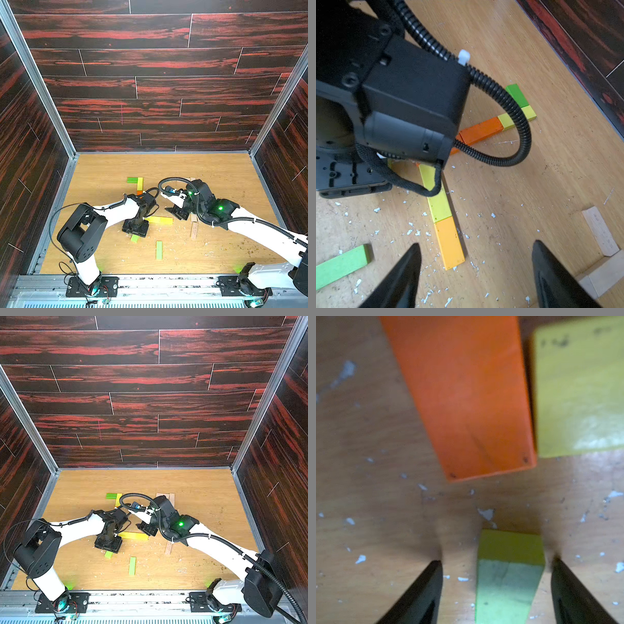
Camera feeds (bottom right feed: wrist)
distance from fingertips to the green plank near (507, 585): 0.02 m
